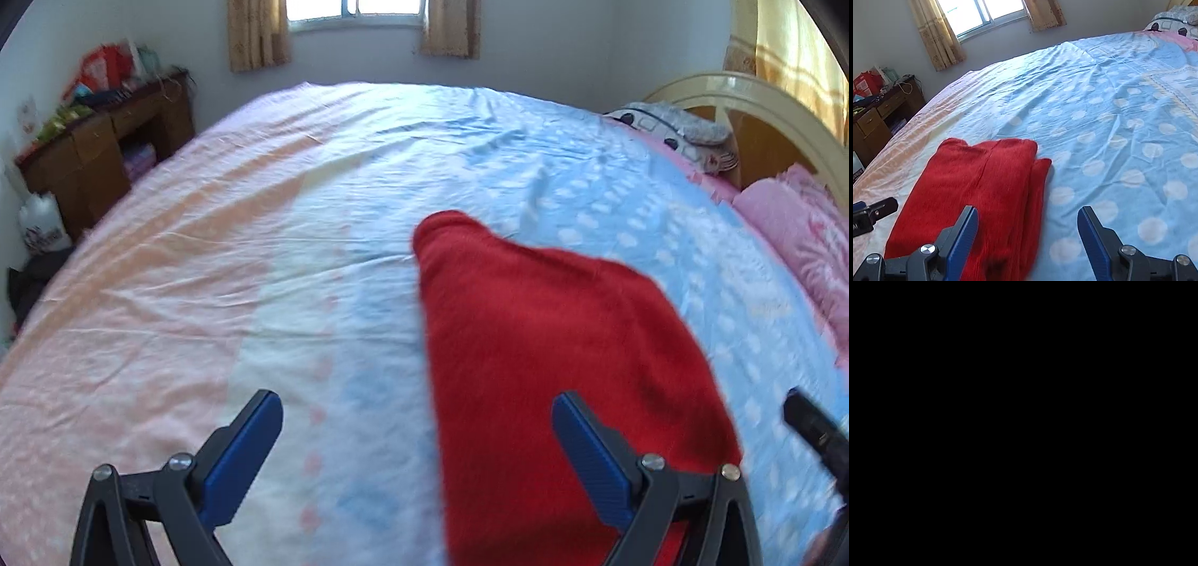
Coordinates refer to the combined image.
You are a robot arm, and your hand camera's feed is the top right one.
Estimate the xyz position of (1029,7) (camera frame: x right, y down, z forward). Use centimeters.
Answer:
(3.6, -131.2, 166.5)

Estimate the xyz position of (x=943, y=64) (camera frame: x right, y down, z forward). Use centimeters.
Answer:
(-89.8, -85.5, 199.3)

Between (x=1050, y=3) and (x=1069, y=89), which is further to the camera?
(x=1050, y=3)

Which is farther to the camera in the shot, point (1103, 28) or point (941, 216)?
point (1103, 28)

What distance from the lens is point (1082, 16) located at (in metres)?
1.69

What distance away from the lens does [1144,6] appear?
1472mm

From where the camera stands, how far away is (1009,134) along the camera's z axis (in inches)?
15.38

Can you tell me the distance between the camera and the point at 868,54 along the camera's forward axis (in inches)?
73.96

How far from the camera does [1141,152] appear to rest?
23.0 centimetres

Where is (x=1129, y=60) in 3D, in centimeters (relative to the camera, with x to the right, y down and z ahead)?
(33.0, -26.2, 54.8)

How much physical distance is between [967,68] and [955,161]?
6.840 feet

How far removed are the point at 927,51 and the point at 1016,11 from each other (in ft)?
3.50

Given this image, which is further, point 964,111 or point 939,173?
point 964,111

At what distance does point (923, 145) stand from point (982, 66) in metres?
1.81

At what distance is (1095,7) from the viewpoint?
1610mm

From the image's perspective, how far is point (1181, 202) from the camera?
15.2cm

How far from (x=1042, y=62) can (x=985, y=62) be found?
1423 millimetres

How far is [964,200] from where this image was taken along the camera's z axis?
0.656 feet

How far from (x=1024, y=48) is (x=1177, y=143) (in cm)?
202.2

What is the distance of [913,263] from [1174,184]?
238 millimetres

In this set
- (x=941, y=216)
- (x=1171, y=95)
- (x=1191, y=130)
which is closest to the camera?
(x=941, y=216)

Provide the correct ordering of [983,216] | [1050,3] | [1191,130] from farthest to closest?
[1050,3] → [1191,130] → [983,216]

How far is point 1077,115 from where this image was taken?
36.5 centimetres
